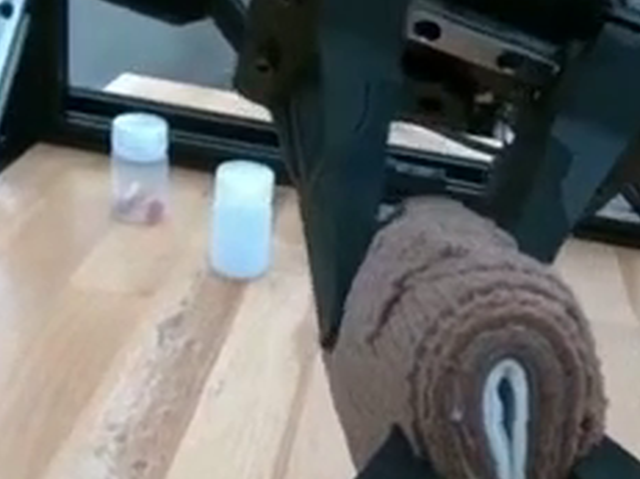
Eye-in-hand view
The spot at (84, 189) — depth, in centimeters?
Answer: 60.0 centimeters.
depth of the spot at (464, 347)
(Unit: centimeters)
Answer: 8.7 centimeters.
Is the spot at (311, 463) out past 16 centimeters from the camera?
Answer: Yes.
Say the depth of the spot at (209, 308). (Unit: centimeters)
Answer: 48.8 centimeters.
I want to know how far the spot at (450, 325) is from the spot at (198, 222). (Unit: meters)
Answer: 0.499 meters.
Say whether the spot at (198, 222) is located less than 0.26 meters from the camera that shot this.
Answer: No.
